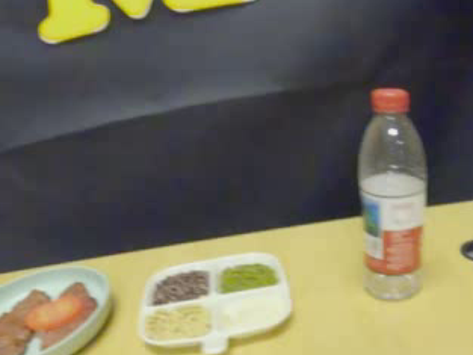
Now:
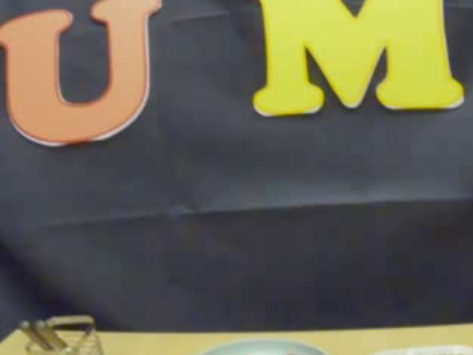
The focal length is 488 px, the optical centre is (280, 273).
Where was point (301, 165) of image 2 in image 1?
[96, 86]
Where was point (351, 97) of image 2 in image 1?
[137, 8]
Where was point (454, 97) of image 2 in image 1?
out of view
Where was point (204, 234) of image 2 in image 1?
[8, 173]
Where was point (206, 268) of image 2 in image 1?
[16, 206]
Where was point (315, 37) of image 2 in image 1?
out of view
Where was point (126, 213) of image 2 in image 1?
out of view
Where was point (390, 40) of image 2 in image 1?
out of view
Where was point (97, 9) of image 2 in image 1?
out of view
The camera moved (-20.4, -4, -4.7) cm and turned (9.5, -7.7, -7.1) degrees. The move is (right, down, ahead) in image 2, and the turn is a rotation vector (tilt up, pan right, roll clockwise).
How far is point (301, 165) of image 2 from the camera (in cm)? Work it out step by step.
Match in image 1: (96, 86)
Lens distortion: too large to triangulate
Depth by eye ≈ 79.6 cm
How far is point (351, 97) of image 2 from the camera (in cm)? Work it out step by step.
Match in image 1: (137, 8)
Lens distortion: too large to triangulate
Depth by eye ≈ 75.9 cm
